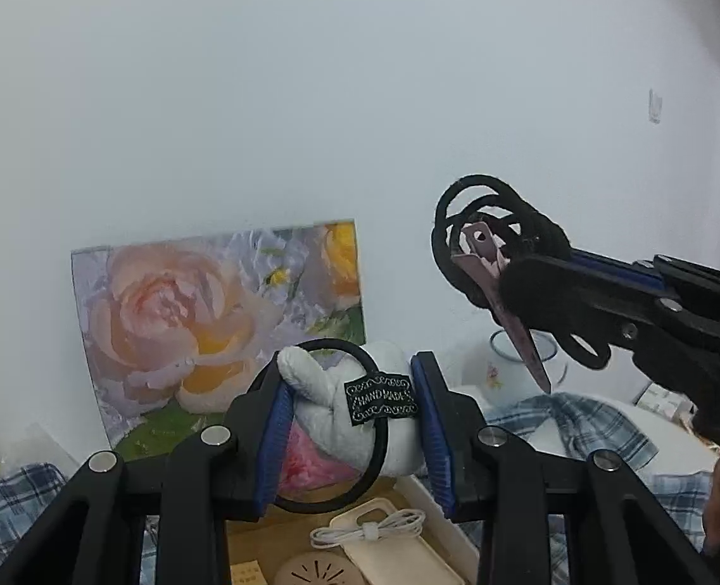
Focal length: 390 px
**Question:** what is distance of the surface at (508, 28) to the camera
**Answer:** 0.479 meters

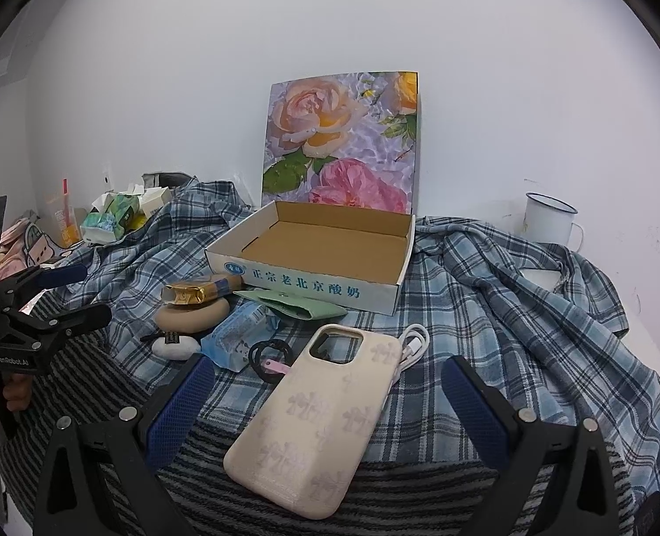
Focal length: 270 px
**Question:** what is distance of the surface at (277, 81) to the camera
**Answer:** 0.486 meters

